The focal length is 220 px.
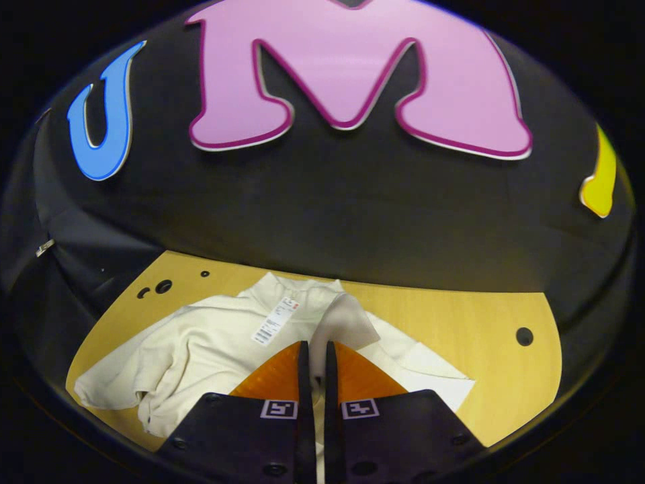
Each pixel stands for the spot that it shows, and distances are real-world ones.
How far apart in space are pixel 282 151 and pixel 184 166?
14.4 centimetres

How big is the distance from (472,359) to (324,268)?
0.339 meters

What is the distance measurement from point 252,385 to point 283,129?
0.223 m

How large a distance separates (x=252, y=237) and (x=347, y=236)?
15.6 cm

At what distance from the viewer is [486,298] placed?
358 mm

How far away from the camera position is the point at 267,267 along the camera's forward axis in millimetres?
436

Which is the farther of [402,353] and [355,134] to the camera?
[402,353]

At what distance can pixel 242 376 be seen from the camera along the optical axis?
0.252 metres

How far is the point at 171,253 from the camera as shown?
522 mm

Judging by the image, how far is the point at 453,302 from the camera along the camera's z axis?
364mm

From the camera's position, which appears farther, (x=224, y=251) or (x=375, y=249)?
(x=224, y=251)

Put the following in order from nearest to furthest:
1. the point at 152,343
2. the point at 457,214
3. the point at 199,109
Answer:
1. the point at 199,109
2. the point at 457,214
3. the point at 152,343

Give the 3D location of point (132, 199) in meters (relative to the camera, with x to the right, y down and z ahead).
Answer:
(-0.369, -0.098, 0.293)

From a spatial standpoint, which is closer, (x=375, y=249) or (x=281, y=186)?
(x=281, y=186)

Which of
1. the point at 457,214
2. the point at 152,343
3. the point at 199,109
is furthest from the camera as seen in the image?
the point at 152,343

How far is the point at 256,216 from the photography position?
296mm

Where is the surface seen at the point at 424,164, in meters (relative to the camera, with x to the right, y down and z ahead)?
(0.107, -0.091, 0.194)

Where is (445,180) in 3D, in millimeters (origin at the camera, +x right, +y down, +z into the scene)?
(137, -78, 203)

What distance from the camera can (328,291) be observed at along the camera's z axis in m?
0.420

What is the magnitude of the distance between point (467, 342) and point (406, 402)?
351 mm

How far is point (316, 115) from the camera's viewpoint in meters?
0.169

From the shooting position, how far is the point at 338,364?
0.099 metres

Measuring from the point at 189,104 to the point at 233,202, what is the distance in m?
0.165
